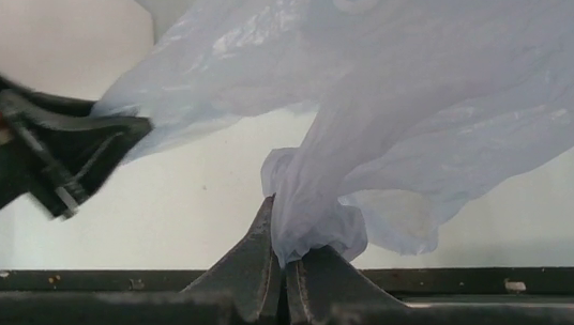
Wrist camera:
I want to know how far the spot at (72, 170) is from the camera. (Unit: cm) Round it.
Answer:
Around 33cm.
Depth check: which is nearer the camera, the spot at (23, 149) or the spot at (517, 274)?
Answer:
That's the spot at (23, 149).
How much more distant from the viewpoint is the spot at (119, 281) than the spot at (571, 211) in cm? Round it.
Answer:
Around 17cm, I think.
